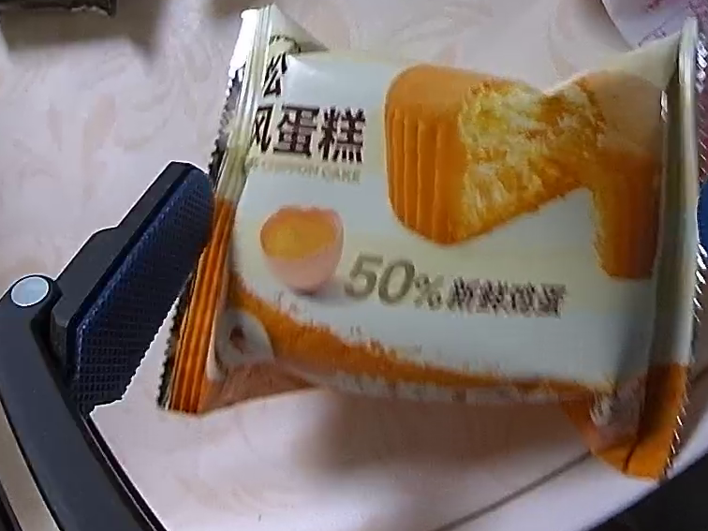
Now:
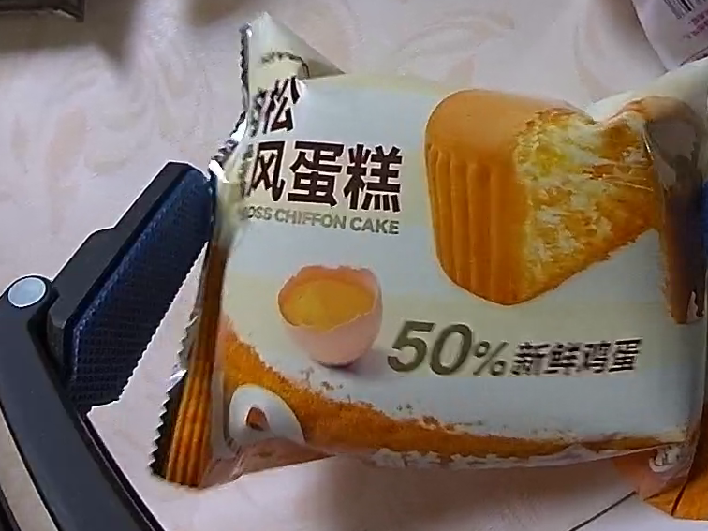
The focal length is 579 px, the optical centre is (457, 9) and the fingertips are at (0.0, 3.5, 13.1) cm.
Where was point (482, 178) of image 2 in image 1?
[430, 136]
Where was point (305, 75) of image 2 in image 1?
[295, 52]
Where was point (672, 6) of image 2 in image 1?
out of view
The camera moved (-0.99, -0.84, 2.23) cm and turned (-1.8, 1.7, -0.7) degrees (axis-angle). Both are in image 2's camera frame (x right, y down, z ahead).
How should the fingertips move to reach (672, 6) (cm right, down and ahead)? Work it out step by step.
Same point in image 1: out of view, so can't triangulate
Depth ≈ 13.5 cm
Right of the camera ≈ 5.3 cm
Down from the camera ≈ -0.1 cm
Offset = (right, down, depth) − fingertips = (5.3, -0.1, 13.5) − (0.0, 3.5, 13.1) = (5.3, -3.6, 0.4) cm
Would the fingertips close on that exact spot? no
